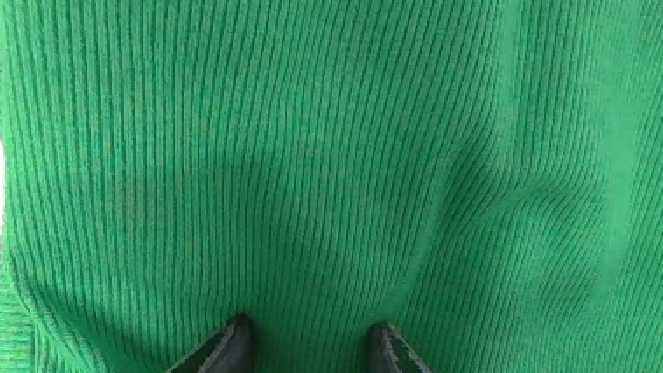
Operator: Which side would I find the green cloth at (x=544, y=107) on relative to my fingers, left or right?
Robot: Right.
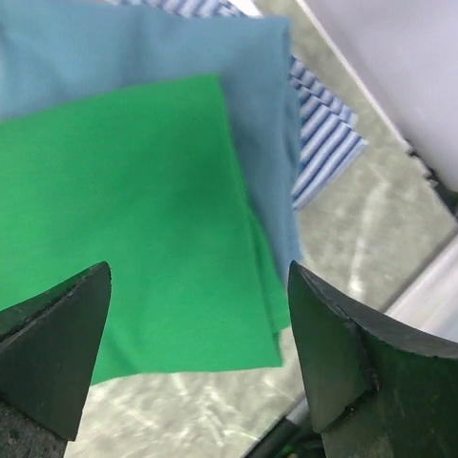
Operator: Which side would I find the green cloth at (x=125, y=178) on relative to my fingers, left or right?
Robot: Left.
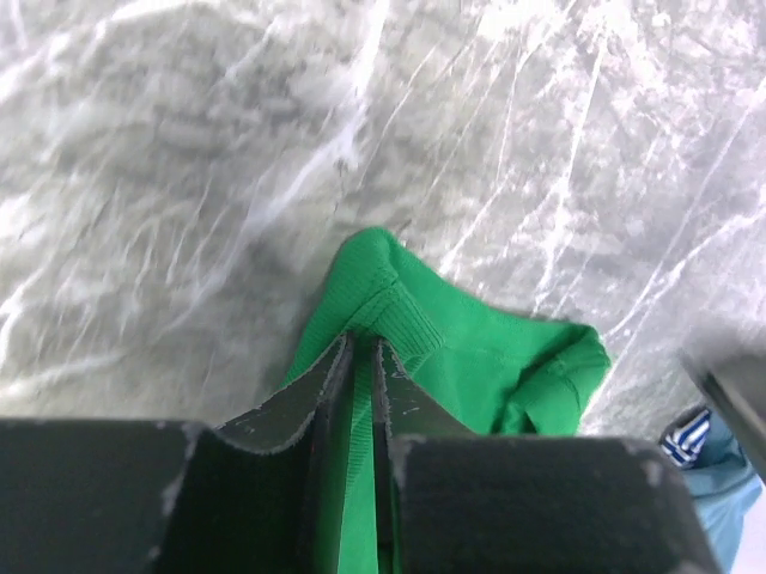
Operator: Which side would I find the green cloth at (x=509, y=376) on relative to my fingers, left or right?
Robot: Right.
